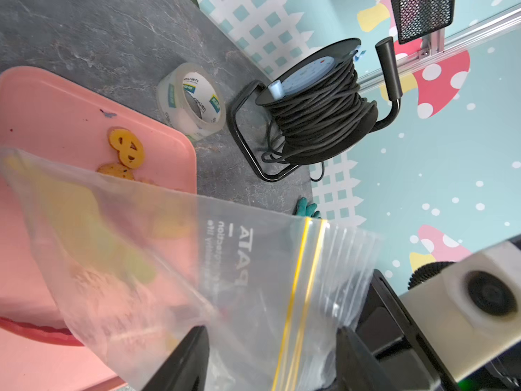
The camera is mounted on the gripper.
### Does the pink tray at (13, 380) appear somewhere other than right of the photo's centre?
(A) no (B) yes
B

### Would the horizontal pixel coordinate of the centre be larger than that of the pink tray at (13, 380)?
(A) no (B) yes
B

